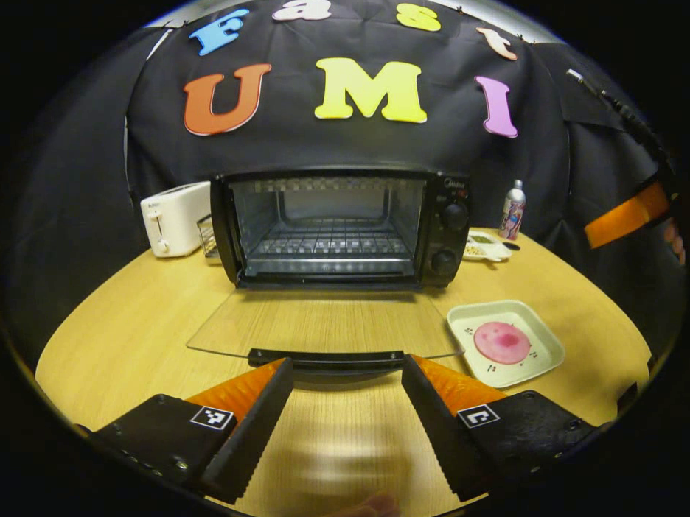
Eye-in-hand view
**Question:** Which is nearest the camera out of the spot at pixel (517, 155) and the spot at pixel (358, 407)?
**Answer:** It's the spot at pixel (358, 407).

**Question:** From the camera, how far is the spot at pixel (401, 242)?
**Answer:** About 36.3 cm.

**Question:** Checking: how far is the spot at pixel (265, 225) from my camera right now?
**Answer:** I'd say 38.6 cm.

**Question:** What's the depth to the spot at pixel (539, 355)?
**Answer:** Somewhere near 17.9 cm.

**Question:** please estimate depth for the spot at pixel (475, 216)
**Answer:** Its depth is about 67.8 cm.

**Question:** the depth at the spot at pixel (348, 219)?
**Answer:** I'd estimate 46.6 cm.

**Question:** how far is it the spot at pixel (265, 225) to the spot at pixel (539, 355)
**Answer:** Estimated: 45.7 cm.

